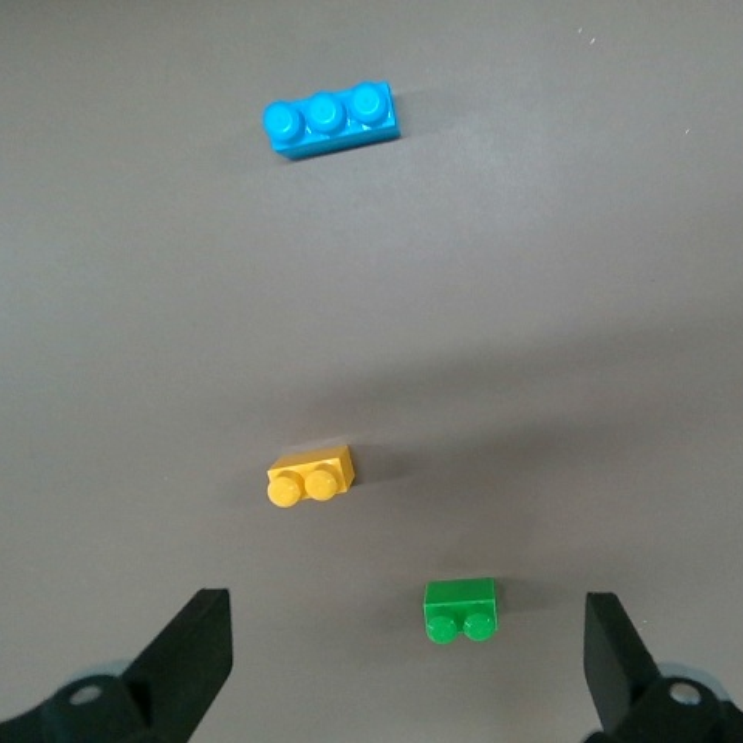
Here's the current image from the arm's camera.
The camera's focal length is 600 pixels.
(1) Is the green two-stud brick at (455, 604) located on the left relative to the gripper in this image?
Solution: No
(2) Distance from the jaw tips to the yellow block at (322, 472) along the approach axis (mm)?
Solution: 315
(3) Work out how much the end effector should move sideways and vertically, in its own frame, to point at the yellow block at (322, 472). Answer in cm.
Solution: 9.2 to the left, 4.1 down
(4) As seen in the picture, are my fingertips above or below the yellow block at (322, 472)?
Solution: Below
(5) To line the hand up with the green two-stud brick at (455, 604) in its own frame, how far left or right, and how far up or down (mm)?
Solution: 16 to the right, 166 down
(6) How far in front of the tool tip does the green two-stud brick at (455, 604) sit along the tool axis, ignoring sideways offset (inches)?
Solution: 13.6
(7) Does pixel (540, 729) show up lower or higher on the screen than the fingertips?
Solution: Lower
